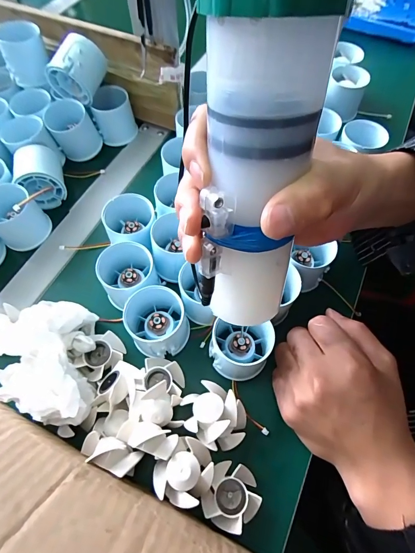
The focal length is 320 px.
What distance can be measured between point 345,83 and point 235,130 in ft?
1.306

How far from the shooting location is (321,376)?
23.8cm

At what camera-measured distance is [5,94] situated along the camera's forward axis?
42.5 cm

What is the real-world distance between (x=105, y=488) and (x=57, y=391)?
2.92 inches

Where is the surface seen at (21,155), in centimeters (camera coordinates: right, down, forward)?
(-21.7, -14.1, 37.3)

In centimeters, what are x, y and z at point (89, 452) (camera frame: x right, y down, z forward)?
(-9.1, 13.6, 24.6)

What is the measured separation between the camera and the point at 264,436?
272 millimetres

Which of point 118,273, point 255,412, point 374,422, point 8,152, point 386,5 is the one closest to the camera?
point 374,422

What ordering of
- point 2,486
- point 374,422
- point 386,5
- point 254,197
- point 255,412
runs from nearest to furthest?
point 254,197 → point 2,486 → point 374,422 → point 255,412 → point 386,5

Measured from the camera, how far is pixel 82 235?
38.2 cm

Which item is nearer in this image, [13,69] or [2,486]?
[2,486]

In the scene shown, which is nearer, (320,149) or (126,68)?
(320,149)

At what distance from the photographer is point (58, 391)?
0.764ft

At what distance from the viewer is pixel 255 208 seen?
0.160 meters

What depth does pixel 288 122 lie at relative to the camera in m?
0.134

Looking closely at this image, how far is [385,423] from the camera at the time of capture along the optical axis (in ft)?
0.767

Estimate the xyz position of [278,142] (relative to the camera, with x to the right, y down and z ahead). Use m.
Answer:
(0.031, -0.058, 0.139)

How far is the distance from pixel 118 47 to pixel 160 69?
6.1 centimetres

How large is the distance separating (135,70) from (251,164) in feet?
1.096

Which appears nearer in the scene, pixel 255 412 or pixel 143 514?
pixel 143 514

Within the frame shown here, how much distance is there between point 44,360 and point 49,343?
0.014 m

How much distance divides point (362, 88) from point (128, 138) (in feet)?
1.052

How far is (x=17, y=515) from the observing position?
17.0 centimetres
